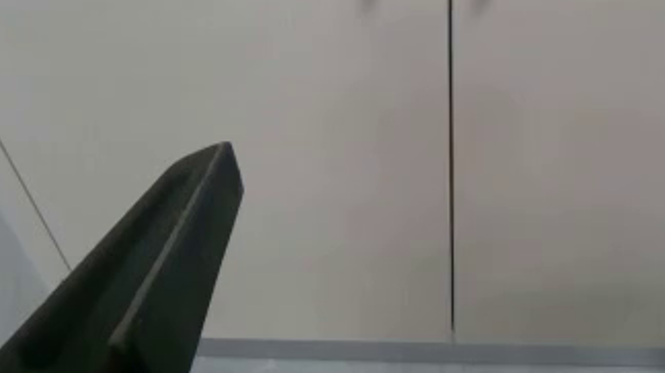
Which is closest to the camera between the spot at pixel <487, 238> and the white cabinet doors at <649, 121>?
The white cabinet doors at <649, 121>
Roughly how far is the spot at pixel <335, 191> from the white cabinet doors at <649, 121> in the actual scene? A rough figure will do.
30 cm
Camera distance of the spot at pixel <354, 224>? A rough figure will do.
68 cm
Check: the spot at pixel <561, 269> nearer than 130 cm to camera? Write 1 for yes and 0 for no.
1
